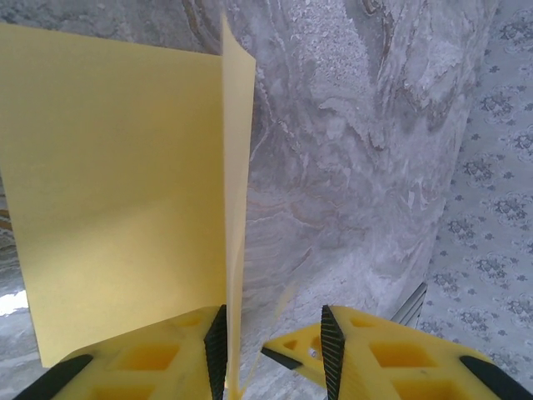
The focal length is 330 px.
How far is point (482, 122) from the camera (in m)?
0.58
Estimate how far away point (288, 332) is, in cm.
24.3
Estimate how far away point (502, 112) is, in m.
0.56
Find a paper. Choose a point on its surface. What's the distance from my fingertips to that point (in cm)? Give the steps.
Where the fingertips would meet: pixel (275, 323), depth ≈ 9.3 cm
Paper: pixel (112, 149), depth ≈ 10.7 cm
Ahead = object depth - fingertip depth = 10.7 - 9.3 = 1.4 cm
Right of the fingertips ≈ -5.3 cm
Down from the fingertips ≈ -5.2 cm
Total distance = √(ahead² + right² + down²) = √(1.4² + (-5.3)² + (-5.2)²) = 7.6 cm
